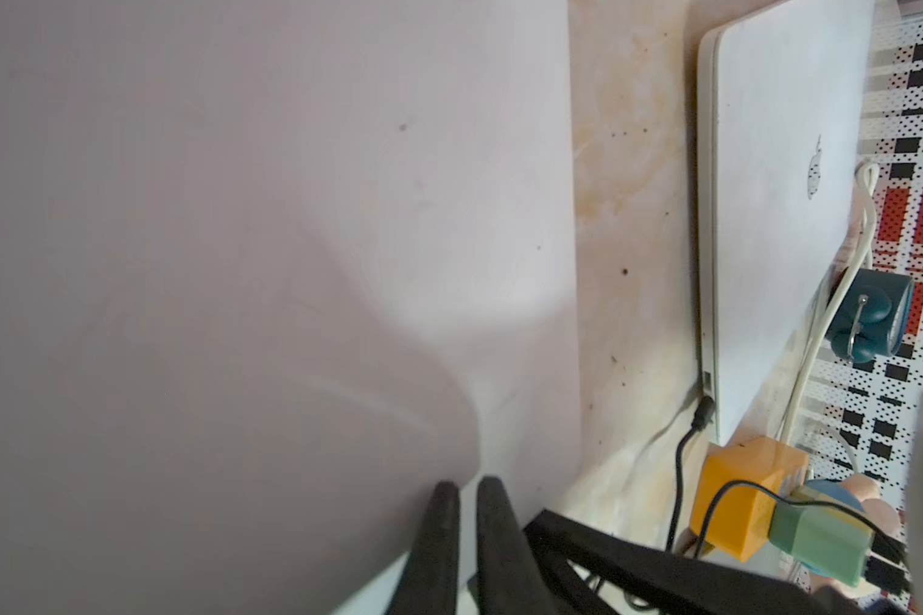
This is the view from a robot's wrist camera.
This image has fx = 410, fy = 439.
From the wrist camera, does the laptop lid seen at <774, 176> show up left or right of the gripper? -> right
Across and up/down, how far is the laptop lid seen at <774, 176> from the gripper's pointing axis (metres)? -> right 0.167 metres and up 0.031 metres
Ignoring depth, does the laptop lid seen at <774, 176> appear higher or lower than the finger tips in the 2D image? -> higher
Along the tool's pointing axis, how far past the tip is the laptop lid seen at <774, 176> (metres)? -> 0.152 metres
